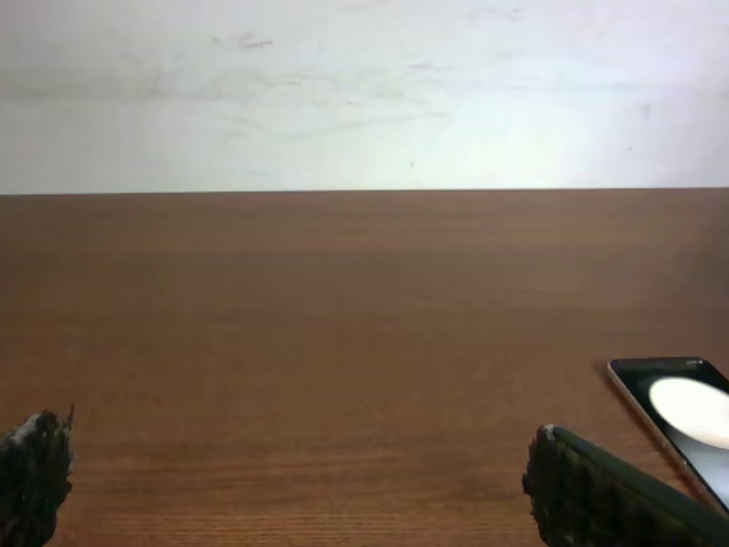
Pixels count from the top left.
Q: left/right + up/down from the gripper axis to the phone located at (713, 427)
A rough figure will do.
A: Right: 25 cm; down: 14 cm.
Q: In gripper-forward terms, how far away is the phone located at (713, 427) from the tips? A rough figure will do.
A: 16 cm.
